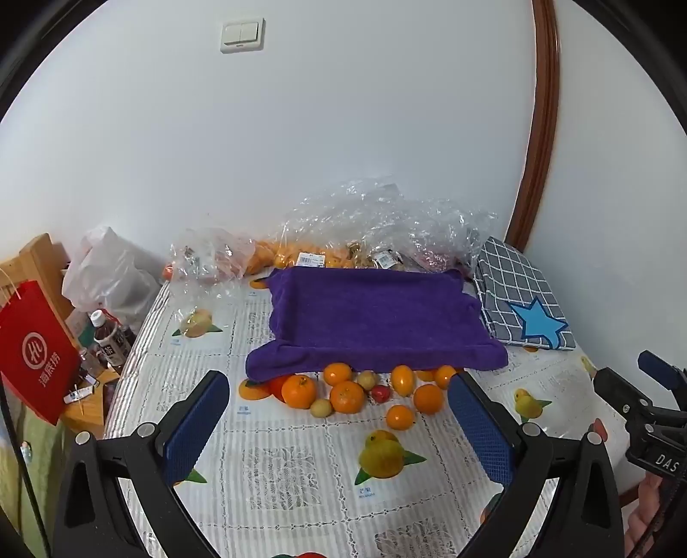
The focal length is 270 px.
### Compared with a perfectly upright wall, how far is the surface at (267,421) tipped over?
90°.

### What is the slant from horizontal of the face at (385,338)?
1°.

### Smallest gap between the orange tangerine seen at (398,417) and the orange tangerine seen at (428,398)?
18 mm.

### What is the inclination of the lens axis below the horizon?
33°.

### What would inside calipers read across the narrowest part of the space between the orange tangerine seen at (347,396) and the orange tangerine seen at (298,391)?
16 mm.

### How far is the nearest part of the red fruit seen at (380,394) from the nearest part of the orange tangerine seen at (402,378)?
12 mm.

